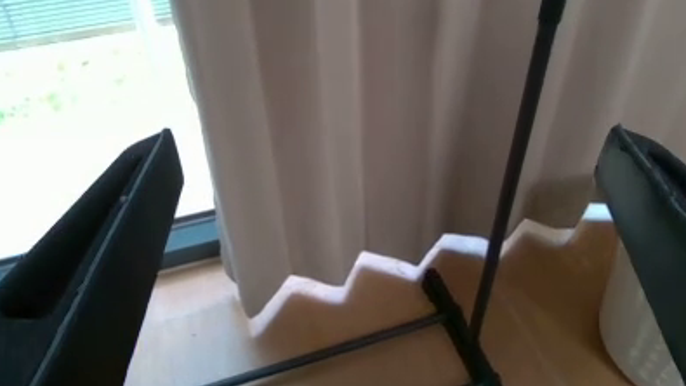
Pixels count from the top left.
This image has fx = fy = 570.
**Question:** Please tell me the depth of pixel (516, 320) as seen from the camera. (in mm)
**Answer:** It's about 1267 mm away.

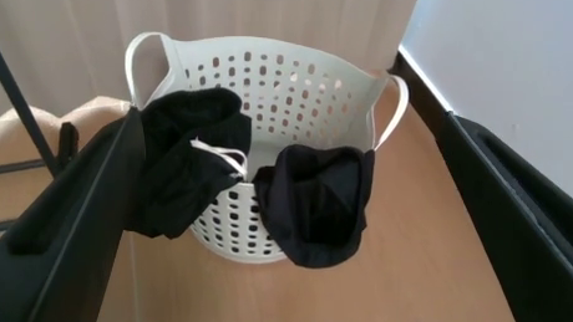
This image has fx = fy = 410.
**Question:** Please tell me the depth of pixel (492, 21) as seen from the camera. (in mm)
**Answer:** It's about 919 mm away.

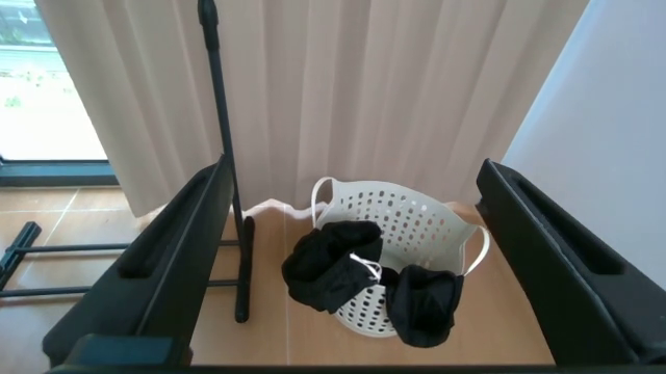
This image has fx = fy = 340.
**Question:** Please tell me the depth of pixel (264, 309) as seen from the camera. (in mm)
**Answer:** It's about 1055 mm away.

